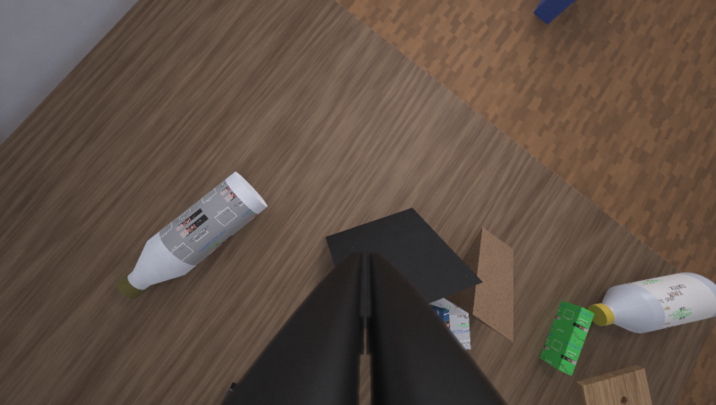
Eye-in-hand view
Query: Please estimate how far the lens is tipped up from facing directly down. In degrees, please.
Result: about 8°
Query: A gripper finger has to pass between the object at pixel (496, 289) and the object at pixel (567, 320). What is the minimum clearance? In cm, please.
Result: about 11.3 centimetres
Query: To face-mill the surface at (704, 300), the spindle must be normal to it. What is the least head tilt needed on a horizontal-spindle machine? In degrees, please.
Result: about 81°
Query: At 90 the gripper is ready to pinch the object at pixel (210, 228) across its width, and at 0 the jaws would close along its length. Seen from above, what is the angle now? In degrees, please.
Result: about 42°
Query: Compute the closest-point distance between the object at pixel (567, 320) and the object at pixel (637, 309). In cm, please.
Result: about 0.6 centimetres
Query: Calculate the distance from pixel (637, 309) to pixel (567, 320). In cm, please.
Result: about 8.9 centimetres
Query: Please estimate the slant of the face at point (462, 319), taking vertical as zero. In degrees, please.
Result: about 90°
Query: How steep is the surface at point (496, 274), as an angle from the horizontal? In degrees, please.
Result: about 36°
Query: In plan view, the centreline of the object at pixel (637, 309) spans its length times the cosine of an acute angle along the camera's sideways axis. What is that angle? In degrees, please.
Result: about 8°
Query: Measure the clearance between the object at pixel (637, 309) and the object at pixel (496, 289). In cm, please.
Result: about 13.5 centimetres
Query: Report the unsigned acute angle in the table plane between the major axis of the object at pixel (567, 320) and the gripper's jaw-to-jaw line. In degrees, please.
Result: about 64°
